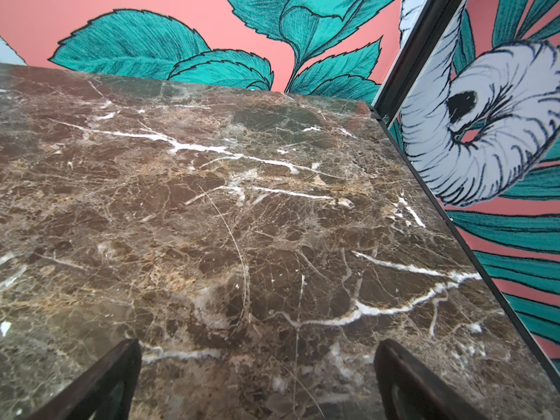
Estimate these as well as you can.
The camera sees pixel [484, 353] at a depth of 184 millimetres.
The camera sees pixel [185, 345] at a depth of 141 millimetres.
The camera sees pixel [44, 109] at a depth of 247 millimetres.
